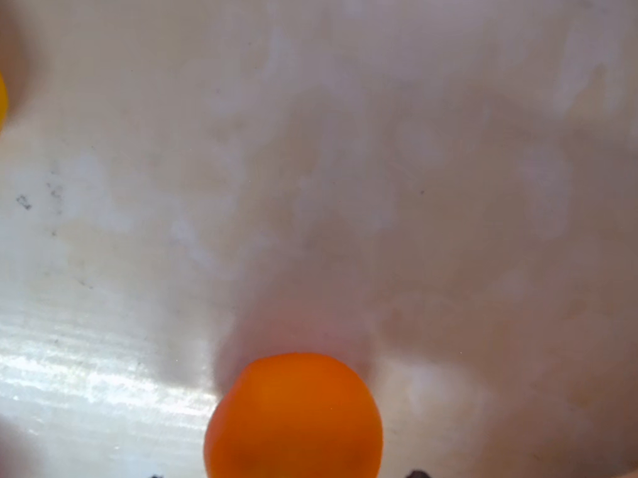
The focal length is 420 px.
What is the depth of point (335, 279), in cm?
11.5
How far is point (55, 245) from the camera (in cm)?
10.5
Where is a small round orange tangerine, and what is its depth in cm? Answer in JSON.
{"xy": [295, 423], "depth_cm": 9.7}
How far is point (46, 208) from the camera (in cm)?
10.2
